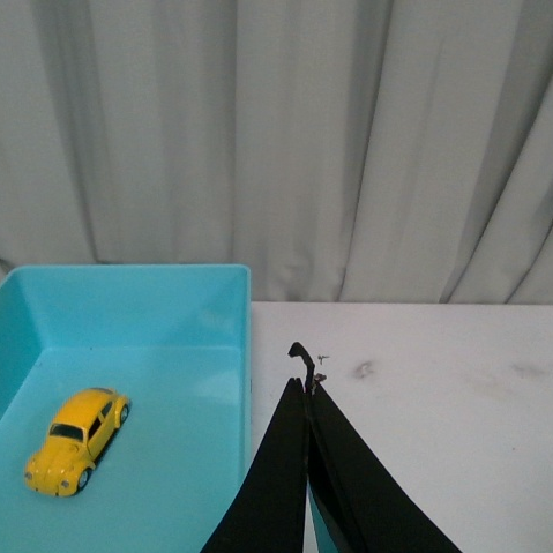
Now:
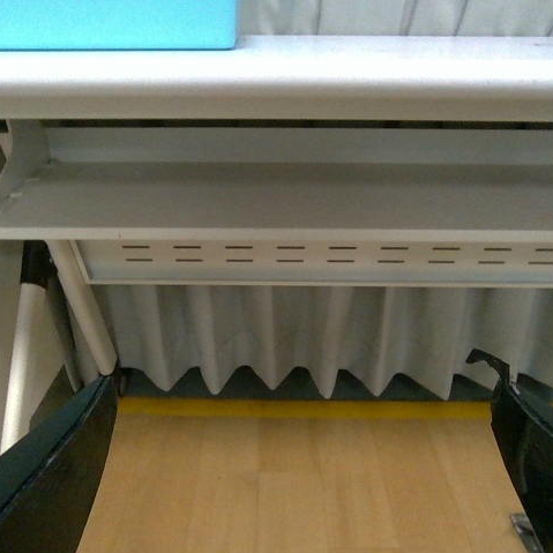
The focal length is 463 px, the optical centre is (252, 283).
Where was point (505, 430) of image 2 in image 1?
on the gripper
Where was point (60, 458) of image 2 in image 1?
on the gripper
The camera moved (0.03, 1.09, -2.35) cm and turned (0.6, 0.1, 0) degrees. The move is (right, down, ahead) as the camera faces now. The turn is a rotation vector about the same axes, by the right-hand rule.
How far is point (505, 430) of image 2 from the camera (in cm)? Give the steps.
In image 1: it moves with the camera, so can't triangulate
Estimated depth ≈ 9.3 cm
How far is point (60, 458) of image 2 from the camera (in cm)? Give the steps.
In image 1: it moves with the camera, so can't triangulate
Estimated depth ≈ 7.6 cm
